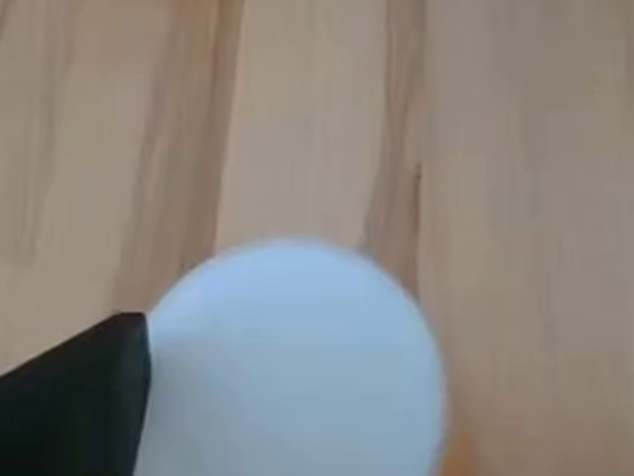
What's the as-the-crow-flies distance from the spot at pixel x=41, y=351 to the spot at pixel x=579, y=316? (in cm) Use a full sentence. The distance from the spot at pixel x=41, y=351 to the spot at pixel x=579, y=316 is 12.1 centimetres.
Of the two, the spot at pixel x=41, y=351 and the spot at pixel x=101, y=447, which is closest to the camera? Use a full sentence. From the camera's viewpoint, the closer of the spot at pixel x=41, y=351 and the spot at pixel x=101, y=447 is the spot at pixel x=101, y=447.
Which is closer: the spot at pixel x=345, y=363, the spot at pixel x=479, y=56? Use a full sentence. From the camera's viewpoint, the closer of the spot at pixel x=345, y=363 and the spot at pixel x=479, y=56 is the spot at pixel x=345, y=363.
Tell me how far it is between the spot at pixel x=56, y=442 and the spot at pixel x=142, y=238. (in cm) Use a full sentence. The spot at pixel x=56, y=442 and the spot at pixel x=142, y=238 sit about 11.9 centimetres from each other.
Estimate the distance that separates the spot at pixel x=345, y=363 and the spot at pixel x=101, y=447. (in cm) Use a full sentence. The spot at pixel x=345, y=363 and the spot at pixel x=101, y=447 sit about 3.3 centimetres from each other.
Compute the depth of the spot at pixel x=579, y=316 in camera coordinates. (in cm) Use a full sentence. The scene depth at the spot at pixel x=579, y=316 is 16.7 centimetres.
